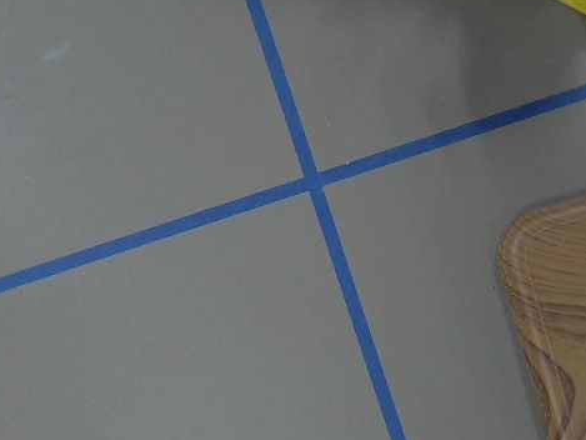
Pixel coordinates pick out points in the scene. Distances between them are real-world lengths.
1. distance point (356, 13) and point (128, 28)
No need to be exact. Tell me briefly.
The 3D distance between point (356, 13) and point (128, 28) comes to 160 millimetres.
2. Does point (365, 28) lie beyond 200 millimetres of the camera?
Yes.
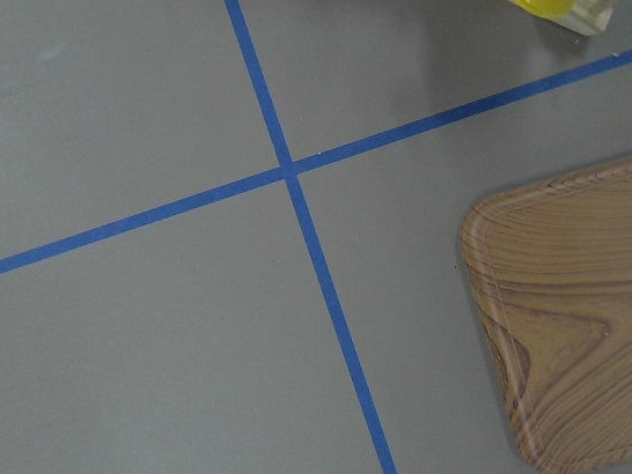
3. distance point (227, 67) and point (384, 51)
No need to be exact. Tell me briefly.
The 3D distance between point (227, 67) and point (384, 51) comes to 120 millimetres.
4. Does point (244, 441) lie beyond 980 millimetres of the camera?
No.
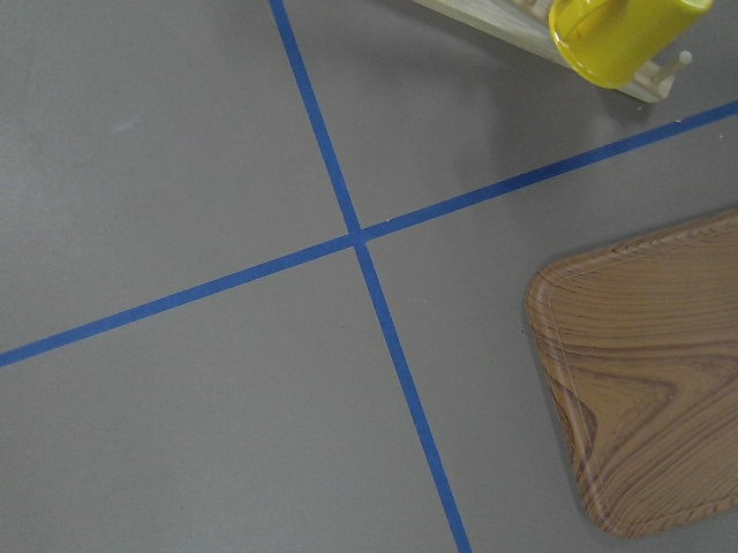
5. distance point (362, 486) and point (558, 108)
No need to be exact. Tell me briefly.
The 3D distance between point (362, 486) and point (558, 108) comes to 330 millimetres.
6. Does point (558, 108) lie beyond 200 millimetres of the camera?
Yes.
